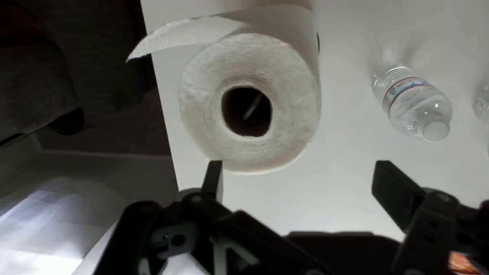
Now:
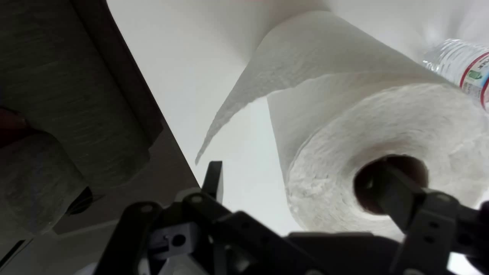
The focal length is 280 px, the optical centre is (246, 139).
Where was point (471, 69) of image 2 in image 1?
[393, 87]
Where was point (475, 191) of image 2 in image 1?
[303, 141]
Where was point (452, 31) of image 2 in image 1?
[406, 58]
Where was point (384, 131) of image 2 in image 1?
[243, 71]
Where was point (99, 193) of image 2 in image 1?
[90, 123]
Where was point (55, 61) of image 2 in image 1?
out of view
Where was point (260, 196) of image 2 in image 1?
hidden
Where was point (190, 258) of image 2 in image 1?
on the gripper
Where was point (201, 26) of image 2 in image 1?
out of view
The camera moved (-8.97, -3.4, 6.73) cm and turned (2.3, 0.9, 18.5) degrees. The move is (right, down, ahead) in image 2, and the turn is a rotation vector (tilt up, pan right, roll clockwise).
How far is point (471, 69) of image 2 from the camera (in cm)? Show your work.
Same point in image 1: (393, 87)
Lens distortion: small
Without the rotation = (393, 87) rotated by (-2.3, -0.9, -18.5) degrees = (364, 56)
Shift in x = 364 - 471 = -107 px
Pixels from centre = 364 - 246 = 118 px
Depth = (focal length * move right - pixels from centre * move ahead) / shift = (280 * (-8.97) - 118 * 6.73) / (-107) = (-2511.6 - 794.14) / (-107) = -3305.74 / (-107) = 30.9 cm
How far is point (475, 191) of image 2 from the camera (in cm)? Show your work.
Same point in image 1: (303, 141)
Lens distortion: small
Without the rotation = (303, 141) rotated by (-2.3, -0.9, -18.5) degrees = (298, 135)
Shift in x = 298 - 475 = -177 px
Pixels from centre = 298 - 246 = 52 px
Depth = (focal length * move right - pixels from centre * move ahead) / shift = (280 * (-8.97) - 52 * 6.73) / (-177) = (-2511.6 - 349.96) / (-177) = -2861.56 / (-177) = 16.2 cm
